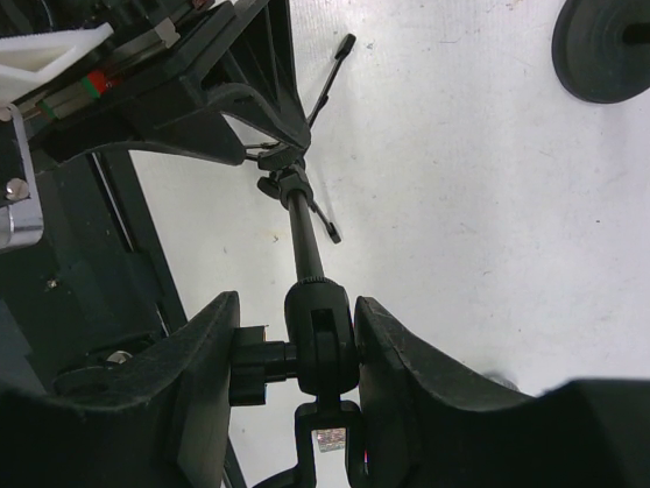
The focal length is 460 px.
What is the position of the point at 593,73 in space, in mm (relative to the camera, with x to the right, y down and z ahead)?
(234, -148, 406)

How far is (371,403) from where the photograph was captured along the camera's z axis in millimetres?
116

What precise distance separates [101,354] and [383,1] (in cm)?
42.3

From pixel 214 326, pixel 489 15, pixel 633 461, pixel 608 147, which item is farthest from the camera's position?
pixel 608 147

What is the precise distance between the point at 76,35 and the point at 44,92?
32mm

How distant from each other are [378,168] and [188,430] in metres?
0.370

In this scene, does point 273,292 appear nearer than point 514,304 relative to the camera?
Yes

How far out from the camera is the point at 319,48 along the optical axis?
383mm

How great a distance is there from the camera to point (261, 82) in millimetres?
206

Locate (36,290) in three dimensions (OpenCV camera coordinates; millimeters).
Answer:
(-276, 45, 424)

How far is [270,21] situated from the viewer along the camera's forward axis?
0.211 m

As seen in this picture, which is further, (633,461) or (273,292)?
(273,292)

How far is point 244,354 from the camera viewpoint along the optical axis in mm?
127

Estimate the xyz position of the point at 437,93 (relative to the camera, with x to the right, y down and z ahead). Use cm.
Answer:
(10.0, -13.3, 41.1)

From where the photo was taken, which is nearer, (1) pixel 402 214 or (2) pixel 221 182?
(2) pixel 221 182

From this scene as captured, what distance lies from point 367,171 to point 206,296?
7.84 inches

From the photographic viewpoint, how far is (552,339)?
0.535 m

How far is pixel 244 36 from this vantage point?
7.75 inches

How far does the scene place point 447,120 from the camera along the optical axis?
421 millimetres

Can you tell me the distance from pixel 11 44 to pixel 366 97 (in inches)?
12.77

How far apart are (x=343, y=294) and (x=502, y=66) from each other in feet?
1.157

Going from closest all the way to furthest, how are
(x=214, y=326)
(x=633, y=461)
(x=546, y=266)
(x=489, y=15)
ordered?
(x=633, y=461) → (x=214, y=326) → (x=489, y=15) → (x=546, y=266)

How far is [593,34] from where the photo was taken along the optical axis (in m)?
0.393
